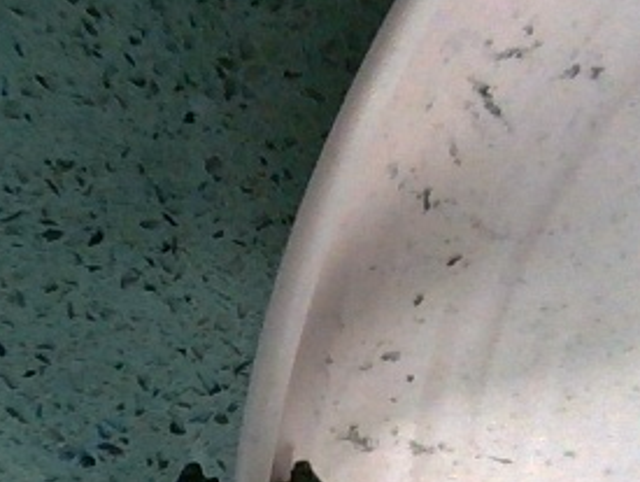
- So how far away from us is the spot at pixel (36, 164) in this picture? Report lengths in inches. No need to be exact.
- 5in
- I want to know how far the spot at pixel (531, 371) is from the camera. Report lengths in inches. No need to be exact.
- 5in
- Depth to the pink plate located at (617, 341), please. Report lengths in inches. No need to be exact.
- 5in
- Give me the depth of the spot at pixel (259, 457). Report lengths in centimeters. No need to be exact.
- 9cm
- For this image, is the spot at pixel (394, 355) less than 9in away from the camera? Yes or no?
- yes
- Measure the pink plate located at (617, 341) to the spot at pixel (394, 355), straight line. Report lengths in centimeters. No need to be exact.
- 3cm
